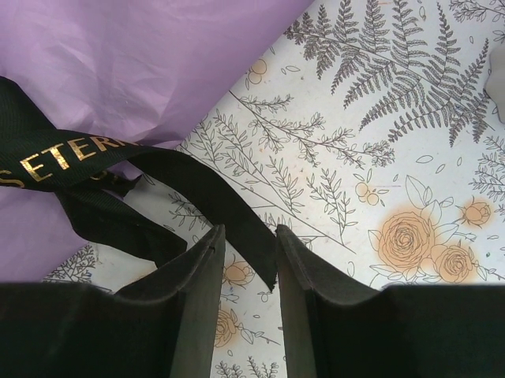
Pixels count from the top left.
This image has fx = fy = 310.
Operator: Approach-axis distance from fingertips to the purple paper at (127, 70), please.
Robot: approx. 0.043 m
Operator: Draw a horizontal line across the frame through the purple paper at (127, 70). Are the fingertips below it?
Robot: yes
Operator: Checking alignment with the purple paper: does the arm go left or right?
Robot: left
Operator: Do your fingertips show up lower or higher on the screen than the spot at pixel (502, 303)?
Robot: higher
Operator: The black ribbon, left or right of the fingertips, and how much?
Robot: 0.075 m to the left
